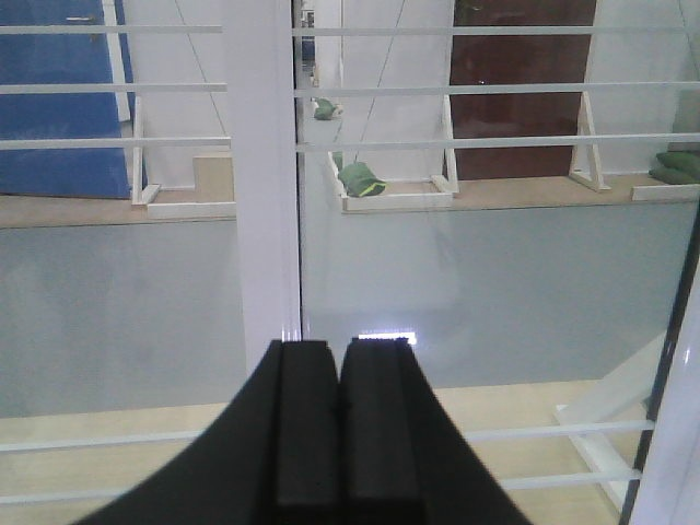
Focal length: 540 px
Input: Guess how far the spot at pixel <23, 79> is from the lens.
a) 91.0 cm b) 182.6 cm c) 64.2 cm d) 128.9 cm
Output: c)
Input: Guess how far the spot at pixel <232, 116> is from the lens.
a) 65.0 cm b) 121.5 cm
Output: a)
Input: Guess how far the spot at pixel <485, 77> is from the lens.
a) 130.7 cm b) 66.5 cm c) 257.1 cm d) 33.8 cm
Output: b)
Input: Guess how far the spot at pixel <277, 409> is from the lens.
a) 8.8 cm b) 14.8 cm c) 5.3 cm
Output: a)
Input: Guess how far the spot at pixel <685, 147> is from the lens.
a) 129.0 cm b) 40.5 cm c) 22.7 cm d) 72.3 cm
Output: d)
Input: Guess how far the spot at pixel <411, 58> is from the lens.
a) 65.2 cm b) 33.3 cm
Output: a)
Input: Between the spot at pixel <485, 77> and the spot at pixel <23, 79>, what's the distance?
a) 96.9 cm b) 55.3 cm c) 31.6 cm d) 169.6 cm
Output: b)
